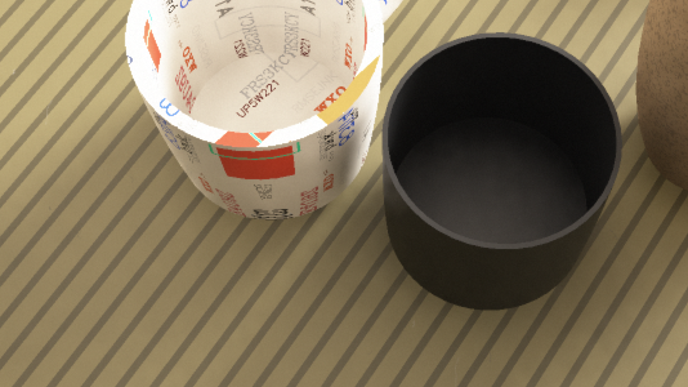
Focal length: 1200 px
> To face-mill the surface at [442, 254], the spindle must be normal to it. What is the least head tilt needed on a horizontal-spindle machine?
roughly 0°
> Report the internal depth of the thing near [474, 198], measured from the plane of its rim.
roughly 55 mm
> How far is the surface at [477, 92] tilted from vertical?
roughly 1°
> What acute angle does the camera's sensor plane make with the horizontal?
roughly 24°
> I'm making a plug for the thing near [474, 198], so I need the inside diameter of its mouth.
roughly 72 mm
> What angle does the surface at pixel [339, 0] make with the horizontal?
roughly 87°
